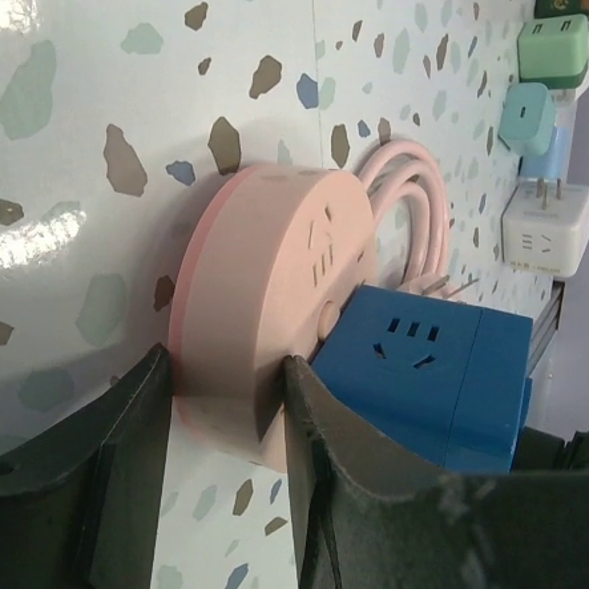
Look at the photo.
For a two-finger grasp, how wide is the matching blue cube at (528, 121)?
[1] 7.8 centimetres [2] 4.0 centimetres
Answer:
2
Tell me the distance from the viewpoint to the matching blue cube at (528, 121).
[1] 65.8 centimetres [2] 37.0 centimetres [3] 117.1 centimetres [4] 208.4 centimetres
Answer:
2
